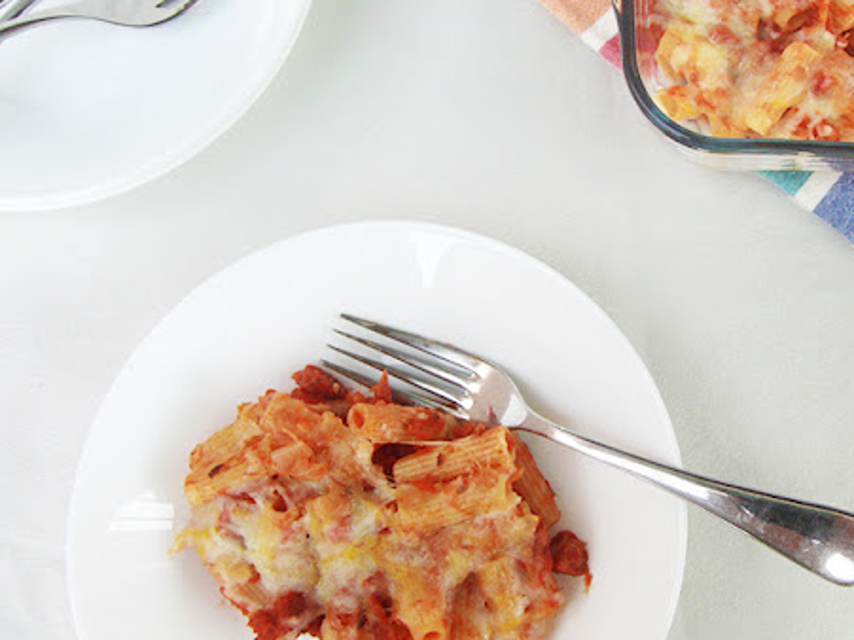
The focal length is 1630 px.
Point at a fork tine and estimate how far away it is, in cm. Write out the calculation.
Pixel: (400, 377)
Opposite edges: (320, 360), (466, 411)
Apparent size = √((466 − 320)² + (411 − 360)²) = 155 px
Physical size ≈ 5.2 cm
Distance from the camera = focal length × physical size / apparent size = 1630 × 5.2 / 155 = 54.7 cm
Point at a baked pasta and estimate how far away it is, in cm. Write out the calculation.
Pixel: (377, 531)
Opposite edges: (192, 474), (586, 580)
Apparent size = √((586 − 192)² + (580 − 474)²) = 408 px
Physical size ≈ 13.0 cm
Distance from the camera = focal length × physical size / apparent size = 1630 × 13.0 / 408 = 51.9 cm
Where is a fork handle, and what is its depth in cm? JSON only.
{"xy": [752, 512], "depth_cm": 52.0}
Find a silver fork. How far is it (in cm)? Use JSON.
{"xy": [506, 406], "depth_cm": 54.2}
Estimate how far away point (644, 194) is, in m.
0.598
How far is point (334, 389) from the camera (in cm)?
55.0
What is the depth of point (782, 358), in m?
0.590
